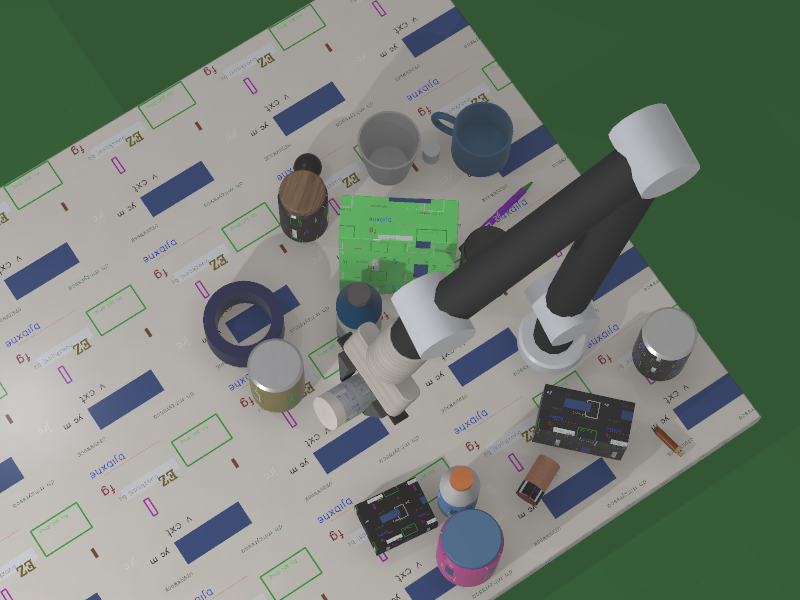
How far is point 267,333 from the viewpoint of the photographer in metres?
2.853

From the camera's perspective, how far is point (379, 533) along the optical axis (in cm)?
279.4

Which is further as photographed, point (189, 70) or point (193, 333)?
point (189, 70)

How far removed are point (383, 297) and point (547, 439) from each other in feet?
0.997

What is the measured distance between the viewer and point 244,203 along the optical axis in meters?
2.961

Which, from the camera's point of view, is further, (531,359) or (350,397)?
(531,359)

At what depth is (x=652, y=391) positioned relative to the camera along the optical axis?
2890 millimetres

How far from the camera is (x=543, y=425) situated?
9.163 ft

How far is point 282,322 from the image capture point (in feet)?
9.377

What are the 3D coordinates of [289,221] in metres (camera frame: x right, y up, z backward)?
(-0.150, 0.107, -2.873)

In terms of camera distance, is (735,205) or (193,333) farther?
(735,205)

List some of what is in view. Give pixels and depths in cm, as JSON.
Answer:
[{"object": "bottle", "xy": [357, 307], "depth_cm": 276.8}, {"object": "can", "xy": [664, 344], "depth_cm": 279.5}]

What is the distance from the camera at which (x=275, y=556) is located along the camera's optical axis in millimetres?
2808

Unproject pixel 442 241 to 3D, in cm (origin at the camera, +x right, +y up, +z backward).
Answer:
(5.4, 7.5, -271.4)

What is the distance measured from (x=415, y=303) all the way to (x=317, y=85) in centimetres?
68.1

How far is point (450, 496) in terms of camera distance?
2.734m

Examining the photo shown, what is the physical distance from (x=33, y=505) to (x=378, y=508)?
46.1cm

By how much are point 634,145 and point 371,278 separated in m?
0.660
